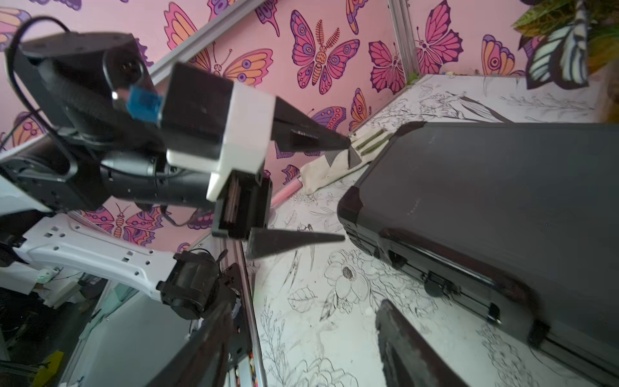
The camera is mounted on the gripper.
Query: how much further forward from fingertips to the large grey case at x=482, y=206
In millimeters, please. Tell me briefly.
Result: Around 139 millimeters forward.
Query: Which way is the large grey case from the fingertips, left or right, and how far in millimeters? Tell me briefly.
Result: Just about 189 millimeters right.
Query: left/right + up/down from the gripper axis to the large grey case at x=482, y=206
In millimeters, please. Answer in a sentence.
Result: Aligning the claw with the large grey case at x=482, y=206 in the gripper's own frame takes 189 millimeters right and 30 millimeters down.
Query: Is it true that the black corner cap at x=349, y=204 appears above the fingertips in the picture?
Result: Yes.
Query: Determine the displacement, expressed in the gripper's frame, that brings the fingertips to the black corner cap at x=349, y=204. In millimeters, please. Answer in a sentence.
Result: It's 65 millimeters right, 76 millimeters down and 219 millimeters forward in the gripper's frame.
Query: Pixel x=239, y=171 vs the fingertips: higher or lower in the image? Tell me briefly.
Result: In the image, pixel x=239, y=171 appears higher than the fingertips.
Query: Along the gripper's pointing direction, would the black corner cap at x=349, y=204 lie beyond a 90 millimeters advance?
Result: yes
